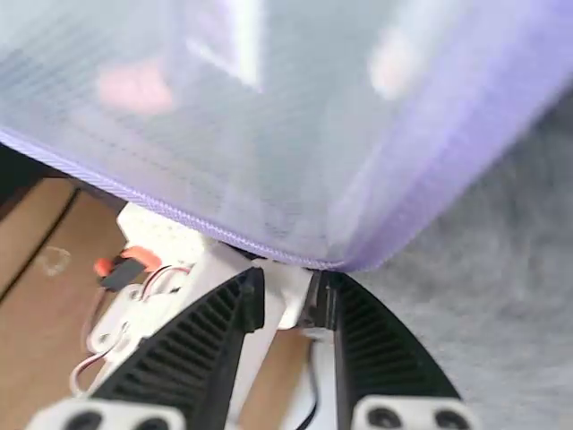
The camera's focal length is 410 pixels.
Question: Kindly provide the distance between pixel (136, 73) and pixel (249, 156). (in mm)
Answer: 41 millimeters

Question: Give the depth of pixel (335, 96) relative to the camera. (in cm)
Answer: 11.3 centimeters

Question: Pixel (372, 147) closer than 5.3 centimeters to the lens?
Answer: No

